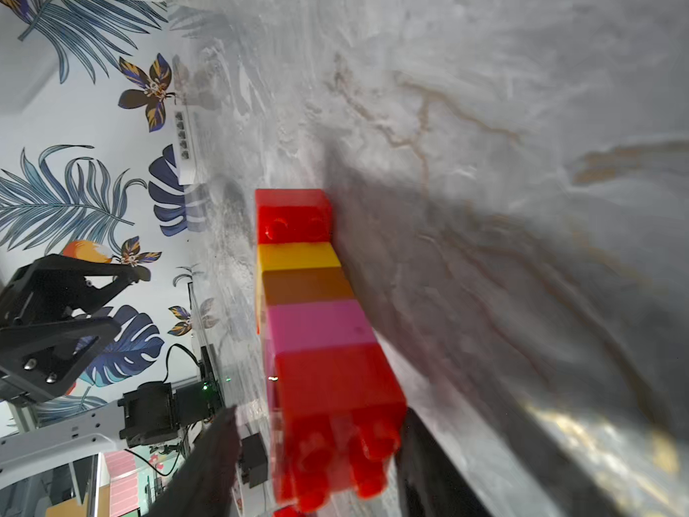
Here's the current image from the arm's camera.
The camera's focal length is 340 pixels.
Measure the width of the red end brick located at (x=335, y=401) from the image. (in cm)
3.1

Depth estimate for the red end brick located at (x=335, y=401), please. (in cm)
8.2

